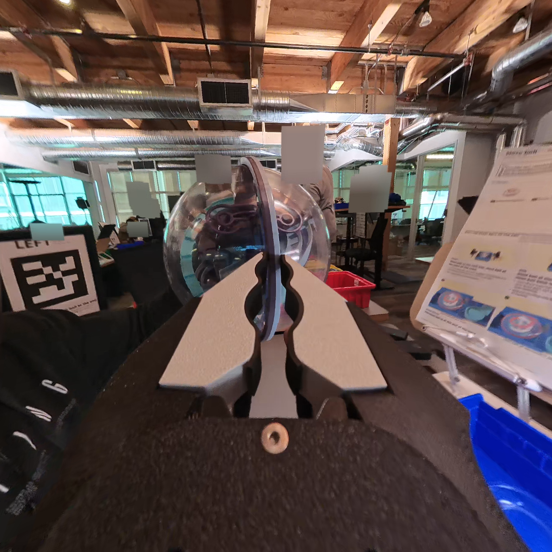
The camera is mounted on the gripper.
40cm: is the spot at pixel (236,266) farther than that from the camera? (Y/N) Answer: N
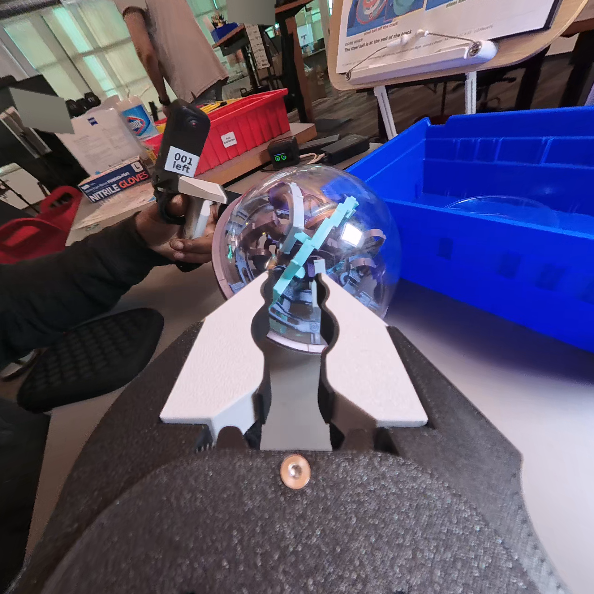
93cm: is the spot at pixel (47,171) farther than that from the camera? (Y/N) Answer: Y
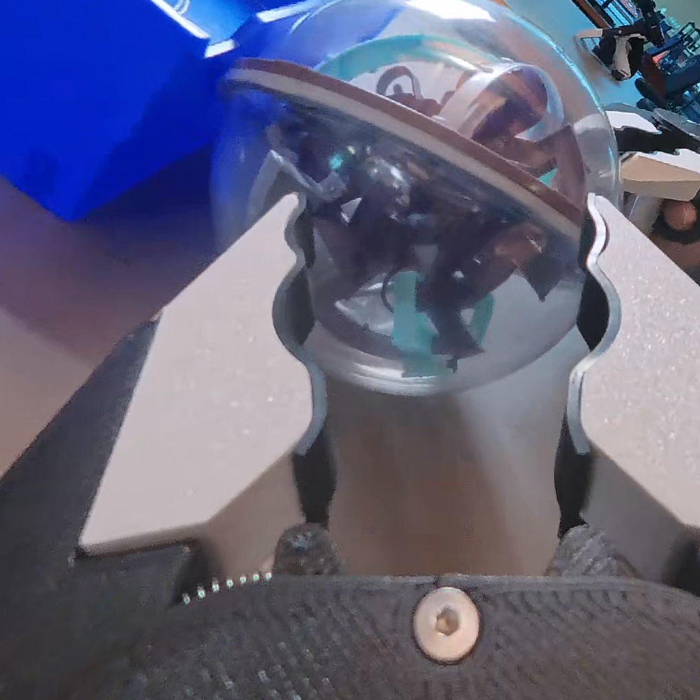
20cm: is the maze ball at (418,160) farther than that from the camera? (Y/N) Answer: N
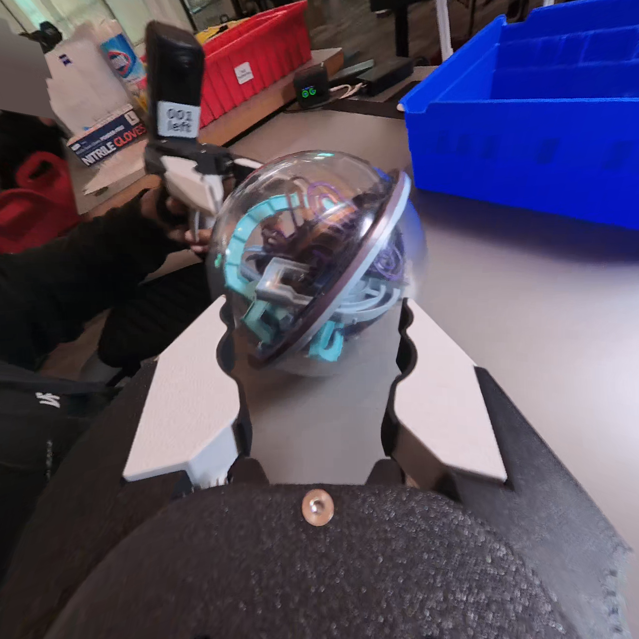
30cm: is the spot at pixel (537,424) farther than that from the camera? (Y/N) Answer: N
